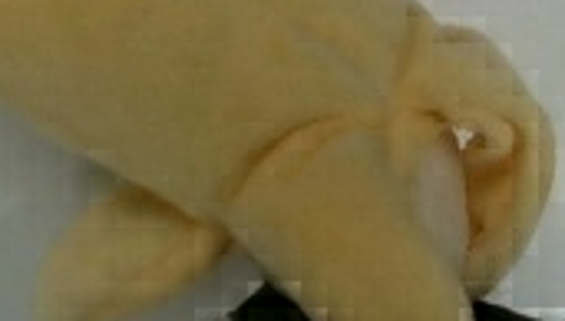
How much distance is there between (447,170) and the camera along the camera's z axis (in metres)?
0.171

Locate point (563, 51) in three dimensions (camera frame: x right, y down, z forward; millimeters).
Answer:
(49, -19, 186)

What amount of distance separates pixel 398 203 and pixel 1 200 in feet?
0.238

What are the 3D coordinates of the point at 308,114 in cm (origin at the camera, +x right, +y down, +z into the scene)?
(0.4, -0.7, 16.4)

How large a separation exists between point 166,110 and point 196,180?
1.2 centimetres

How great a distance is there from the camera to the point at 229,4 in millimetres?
166

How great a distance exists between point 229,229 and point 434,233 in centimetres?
3.3

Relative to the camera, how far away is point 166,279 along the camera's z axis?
17.6 cm

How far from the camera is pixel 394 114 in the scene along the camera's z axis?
0.168m

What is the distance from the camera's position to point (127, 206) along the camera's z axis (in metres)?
0.181

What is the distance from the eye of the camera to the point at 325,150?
162 millimetres

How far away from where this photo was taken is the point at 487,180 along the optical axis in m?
0.175

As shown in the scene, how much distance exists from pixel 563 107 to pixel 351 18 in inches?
1.72

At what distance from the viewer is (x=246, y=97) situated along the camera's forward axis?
16.5 cm

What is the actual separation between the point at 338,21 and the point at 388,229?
3.7 centimetres

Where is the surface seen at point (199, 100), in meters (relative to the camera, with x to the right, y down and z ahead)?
(-0.013, -0.010, 0.165)

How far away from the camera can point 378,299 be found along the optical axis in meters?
0.150

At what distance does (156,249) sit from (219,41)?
3.9cm
